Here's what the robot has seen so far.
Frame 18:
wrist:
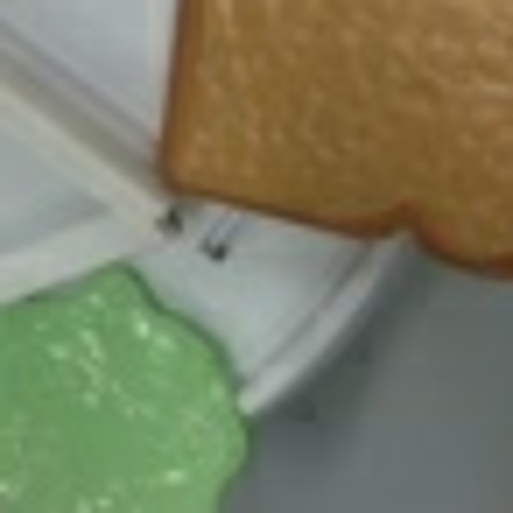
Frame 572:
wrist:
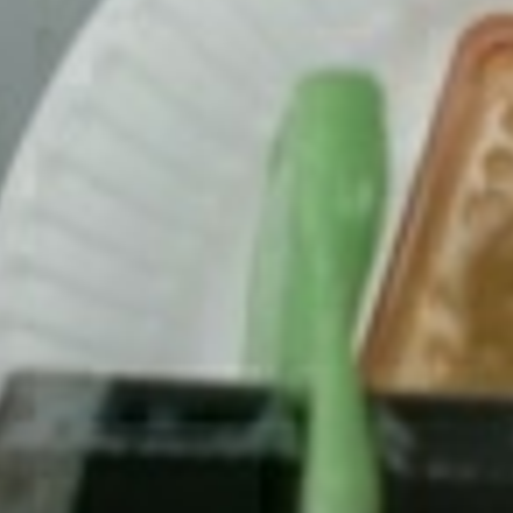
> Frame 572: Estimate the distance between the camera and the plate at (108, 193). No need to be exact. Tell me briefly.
Somewhere near 160 millimeters.
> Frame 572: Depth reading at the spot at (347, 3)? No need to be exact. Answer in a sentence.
I'd say 142 millimeters.
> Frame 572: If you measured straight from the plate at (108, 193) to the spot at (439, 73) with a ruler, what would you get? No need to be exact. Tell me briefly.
Roughly 51 millimeters in a straight line.
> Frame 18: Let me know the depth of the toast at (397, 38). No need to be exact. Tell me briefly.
197 millimeters from the camera.
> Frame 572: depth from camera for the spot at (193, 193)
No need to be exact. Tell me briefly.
Approximately 157 millimeters.
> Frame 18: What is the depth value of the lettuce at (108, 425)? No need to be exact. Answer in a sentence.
The camera is 248 millimeters from the lettuce at (108, 425).
